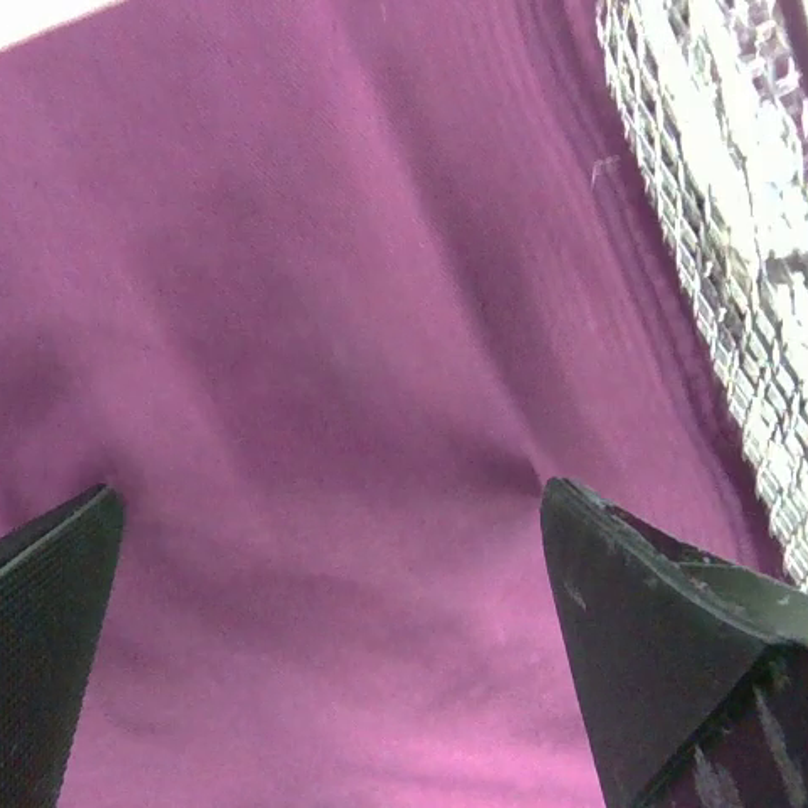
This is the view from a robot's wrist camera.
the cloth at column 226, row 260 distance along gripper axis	0.032 m.
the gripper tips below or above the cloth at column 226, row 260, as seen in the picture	Below.
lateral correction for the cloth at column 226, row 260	Left 0.019 m.
